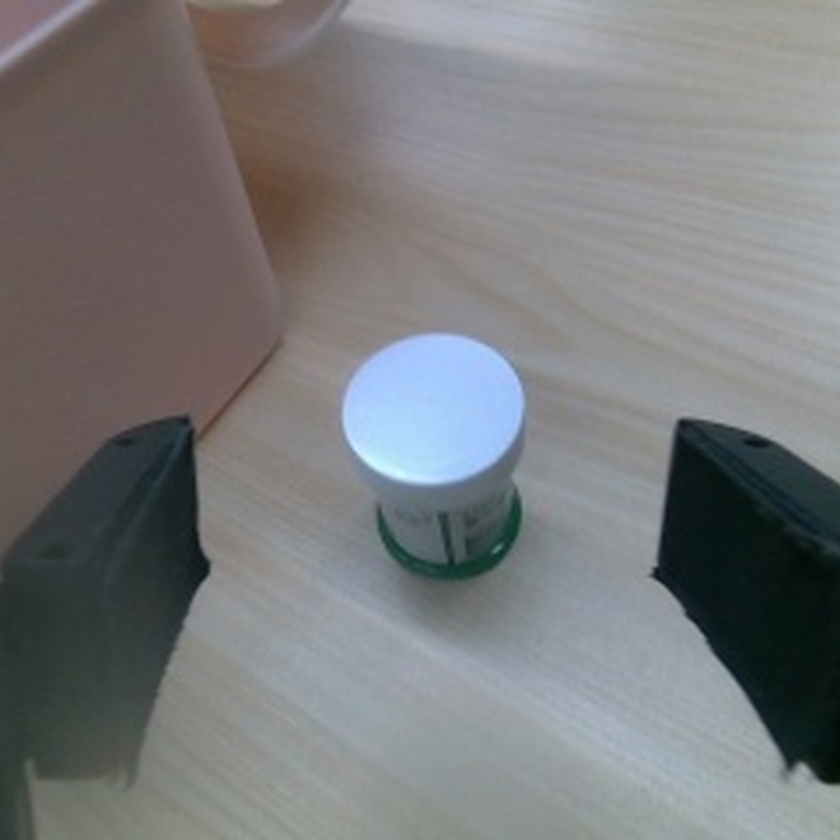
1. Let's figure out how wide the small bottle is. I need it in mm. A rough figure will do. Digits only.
33
